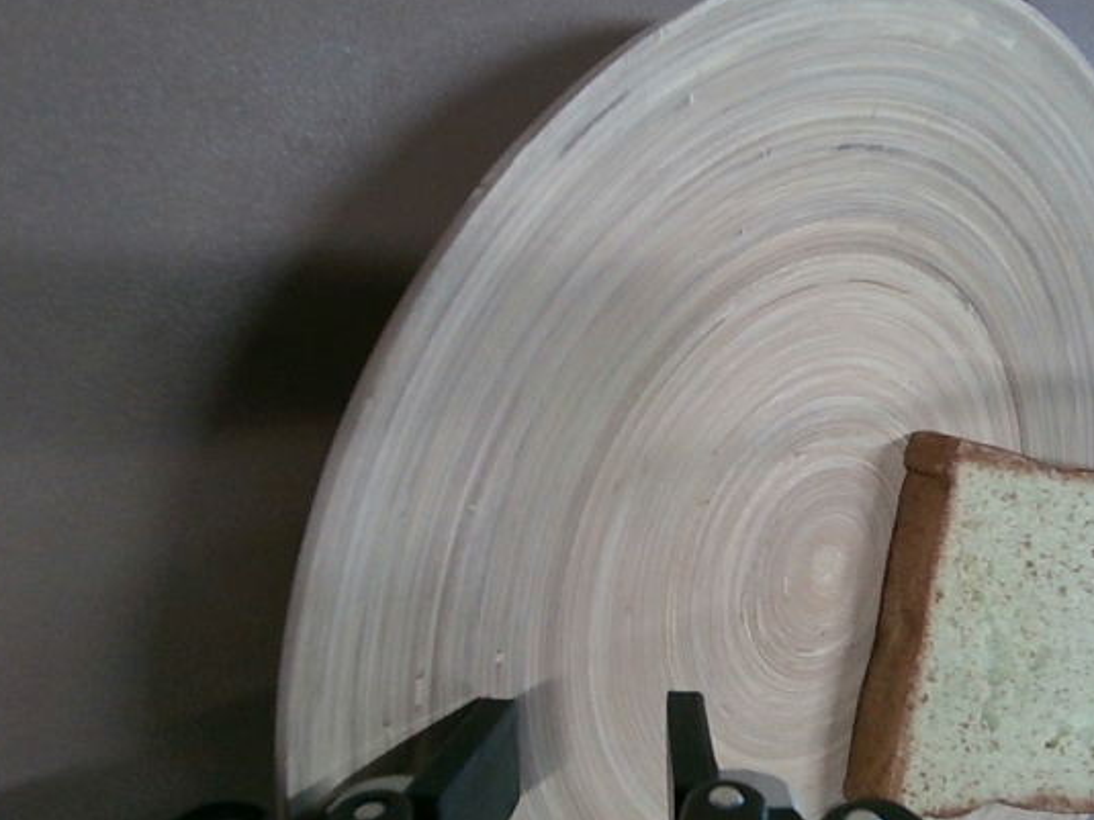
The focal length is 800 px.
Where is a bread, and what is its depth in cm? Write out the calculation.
Position in the image: (1052, 663)
Endpoints: (1023, 807), (1088, 471)
Size in the image = sqrt((1088 - 1023)**2 + (807 - 471)**2) = 342 px
True size ~ 10.4 cm
Depth = focal length * true size / size in the image = 800 * 10.4 / 342 = 24.3 cm
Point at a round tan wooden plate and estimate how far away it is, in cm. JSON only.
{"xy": [843, 213], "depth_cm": 18.8}
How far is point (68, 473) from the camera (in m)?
0.118
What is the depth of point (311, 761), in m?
0.119
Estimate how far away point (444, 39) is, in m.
0.144
